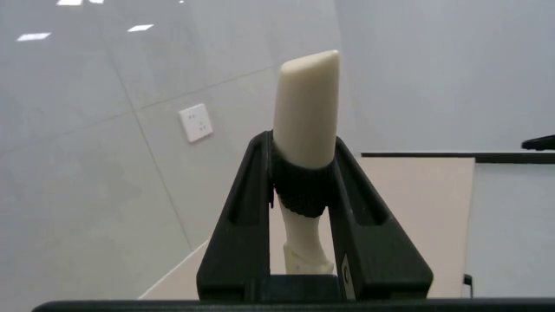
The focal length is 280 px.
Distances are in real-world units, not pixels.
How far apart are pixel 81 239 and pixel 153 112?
1.044ft

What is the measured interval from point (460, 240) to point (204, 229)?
0.652 m

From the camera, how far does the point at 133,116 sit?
0.656 metres

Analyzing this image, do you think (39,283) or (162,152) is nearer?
(39,283)

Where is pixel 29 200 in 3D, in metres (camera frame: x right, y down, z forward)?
(-0.446, 0.071, 0.510)

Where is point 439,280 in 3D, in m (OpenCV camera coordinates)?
(0.308, 0.225, 0.533)

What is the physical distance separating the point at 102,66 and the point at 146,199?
1.025ft

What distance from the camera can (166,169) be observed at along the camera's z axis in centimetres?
73.4

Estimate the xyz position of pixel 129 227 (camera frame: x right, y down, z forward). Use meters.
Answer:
(-0.338, 0.153, 0.653)

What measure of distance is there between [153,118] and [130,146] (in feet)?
0.287

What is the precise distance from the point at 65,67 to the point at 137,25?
176 mm

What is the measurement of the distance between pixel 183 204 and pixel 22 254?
0.338m

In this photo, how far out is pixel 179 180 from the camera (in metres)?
0.763

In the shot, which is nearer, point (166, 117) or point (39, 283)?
point (39, 283)

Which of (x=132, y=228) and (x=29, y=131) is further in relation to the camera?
(x=132, y=228)

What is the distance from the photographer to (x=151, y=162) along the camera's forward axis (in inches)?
27.56

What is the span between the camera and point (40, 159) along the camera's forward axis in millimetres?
524

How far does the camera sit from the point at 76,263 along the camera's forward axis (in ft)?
1.860

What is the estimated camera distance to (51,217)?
537mm

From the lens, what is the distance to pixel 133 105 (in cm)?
65.2

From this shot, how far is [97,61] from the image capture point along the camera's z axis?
0.570 metres
